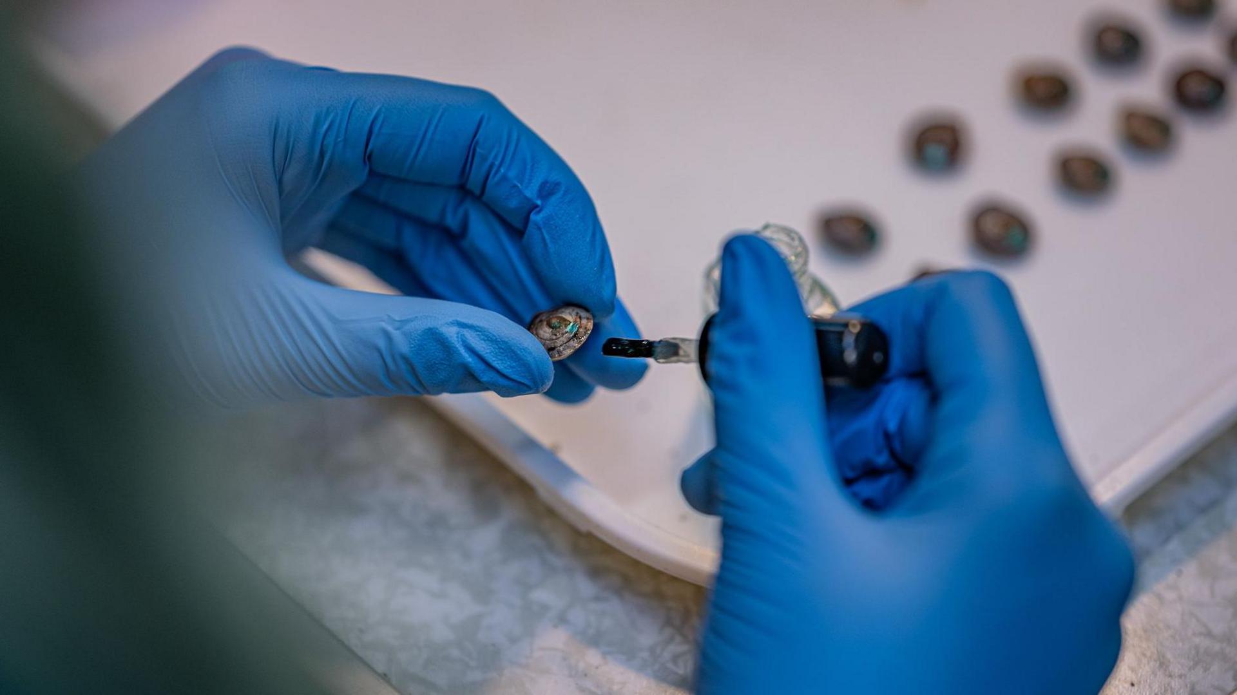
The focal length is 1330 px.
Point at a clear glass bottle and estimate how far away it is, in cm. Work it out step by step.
Location: (793, 261)
Opposite edges: (705, 270), (828, 287)
Span in pixels = sqrt((828 - 705)^2 + (287 - 270)^2) = 124 px
Actual span: about 3.5 cm
Depth = focal length * actual span / span in pixels = 1330 * 3.5 / 124 = 37.5 cm
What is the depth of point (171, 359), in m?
0.312
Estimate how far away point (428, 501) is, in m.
0.375
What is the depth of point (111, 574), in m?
0.209
